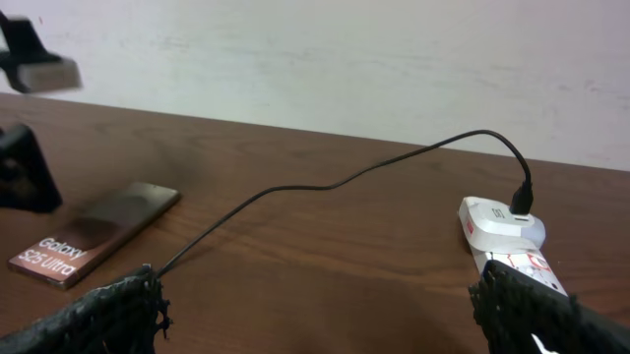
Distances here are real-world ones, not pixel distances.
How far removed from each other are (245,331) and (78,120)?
60.0 centimetres

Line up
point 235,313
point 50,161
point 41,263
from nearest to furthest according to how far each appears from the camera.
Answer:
point 235,313, point 41,263, point 50,161

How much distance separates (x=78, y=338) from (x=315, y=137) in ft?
1.789

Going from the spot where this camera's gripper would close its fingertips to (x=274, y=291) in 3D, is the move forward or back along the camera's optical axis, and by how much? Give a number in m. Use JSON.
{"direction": "forward", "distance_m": 0.202}

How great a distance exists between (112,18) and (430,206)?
0.652 metres

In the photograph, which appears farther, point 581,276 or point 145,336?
point 581,276

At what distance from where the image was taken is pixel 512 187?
467 mm

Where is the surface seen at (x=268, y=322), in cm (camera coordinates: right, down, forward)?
(-3.7, 12.4, 26.9)

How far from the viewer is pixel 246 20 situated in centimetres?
54.8

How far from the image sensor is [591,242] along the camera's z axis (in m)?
0.367

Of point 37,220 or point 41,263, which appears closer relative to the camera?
point 41,263

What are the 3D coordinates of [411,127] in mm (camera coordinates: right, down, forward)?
(183, -88, 584)

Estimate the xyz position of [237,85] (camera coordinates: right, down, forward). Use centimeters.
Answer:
(-14.2, -17.3, 60.8)

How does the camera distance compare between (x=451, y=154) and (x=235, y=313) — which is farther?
(x=451, y=154)

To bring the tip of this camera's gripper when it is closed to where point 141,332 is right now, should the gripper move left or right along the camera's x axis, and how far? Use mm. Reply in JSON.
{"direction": "left", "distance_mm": 44}

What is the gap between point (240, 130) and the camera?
61.1 centimetres

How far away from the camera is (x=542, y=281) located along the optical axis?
290 millimetres

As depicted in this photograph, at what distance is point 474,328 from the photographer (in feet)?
0.883

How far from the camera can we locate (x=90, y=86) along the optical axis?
0.676 metres

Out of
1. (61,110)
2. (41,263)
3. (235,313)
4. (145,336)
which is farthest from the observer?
(61,110)

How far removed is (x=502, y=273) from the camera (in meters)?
0.082

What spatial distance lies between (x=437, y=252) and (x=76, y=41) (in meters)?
0.759

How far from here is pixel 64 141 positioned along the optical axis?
550 mm

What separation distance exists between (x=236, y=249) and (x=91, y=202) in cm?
21.6

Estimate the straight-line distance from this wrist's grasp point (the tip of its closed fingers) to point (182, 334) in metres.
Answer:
0.215

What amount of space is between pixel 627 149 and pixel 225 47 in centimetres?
71.4

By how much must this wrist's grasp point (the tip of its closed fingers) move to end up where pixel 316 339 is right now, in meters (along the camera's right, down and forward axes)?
(0.004, 0.098, 0.162)
